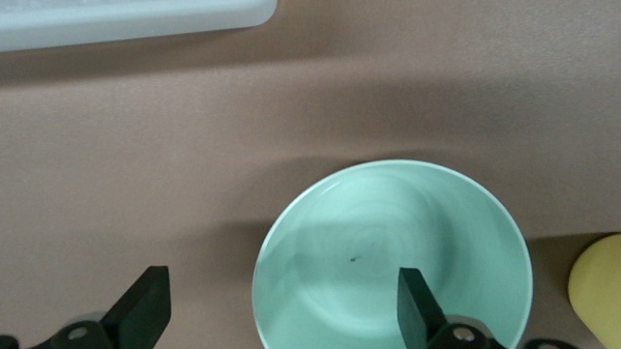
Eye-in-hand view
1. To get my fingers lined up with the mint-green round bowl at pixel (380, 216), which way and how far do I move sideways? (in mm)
right 47
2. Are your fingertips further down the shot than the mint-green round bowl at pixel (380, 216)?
yes
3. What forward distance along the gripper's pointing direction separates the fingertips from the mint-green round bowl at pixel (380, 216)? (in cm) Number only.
4.5
